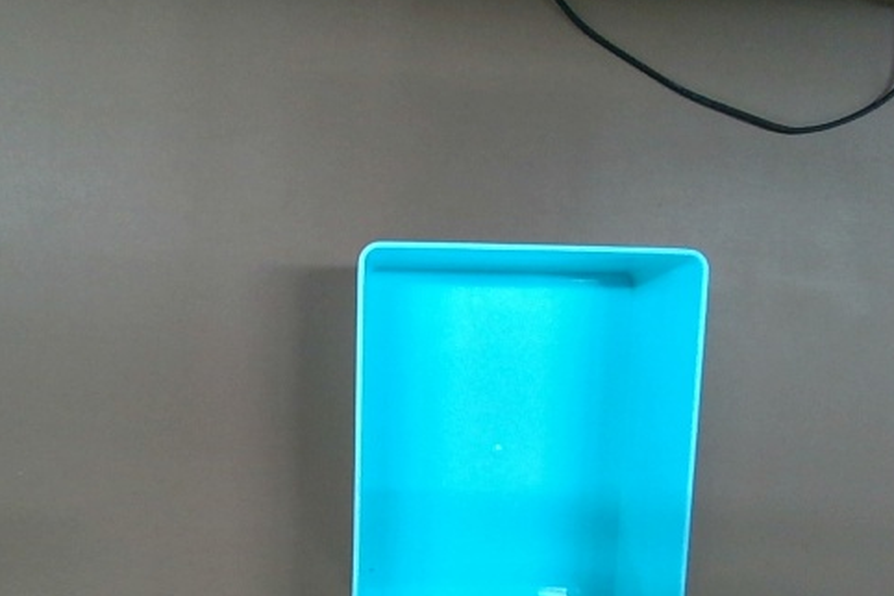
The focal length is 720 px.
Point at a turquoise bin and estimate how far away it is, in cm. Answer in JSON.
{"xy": [530, 372], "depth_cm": 59.5}
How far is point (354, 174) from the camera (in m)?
0.574
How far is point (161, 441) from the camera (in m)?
0.594
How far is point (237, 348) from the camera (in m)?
0.587
